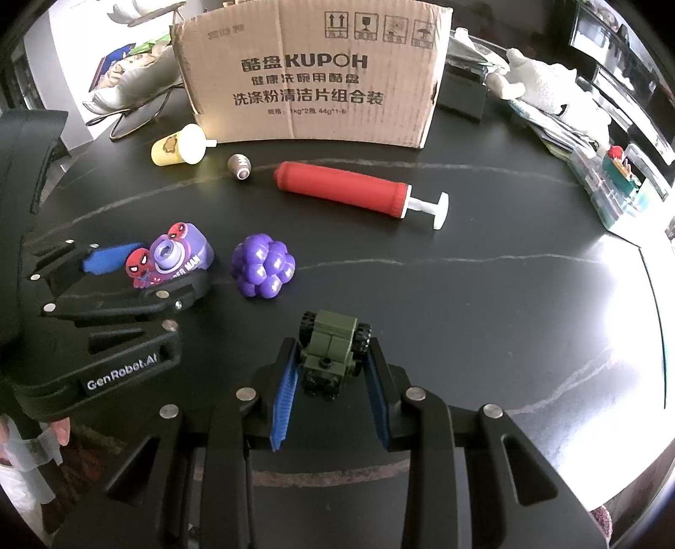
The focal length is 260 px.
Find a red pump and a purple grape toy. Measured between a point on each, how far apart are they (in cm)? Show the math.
Red pump: pixel (346, 187), depth ≈ 17.5 cm
Purple grape toy: pixel (264, 266), depth ≈ 14.3 cm
Gap across the image ≈ 7.5 cm
Depth gap = 17.5 − 14.3 = 3.2 cm
Distance = √(gap across the image² + depth gap²) = √(7.5² + 3.2²) = 8.2 cm
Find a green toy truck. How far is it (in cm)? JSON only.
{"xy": [332, 350], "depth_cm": 9.8}
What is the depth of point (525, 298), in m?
0.15
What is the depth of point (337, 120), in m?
0.21
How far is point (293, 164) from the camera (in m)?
0.18
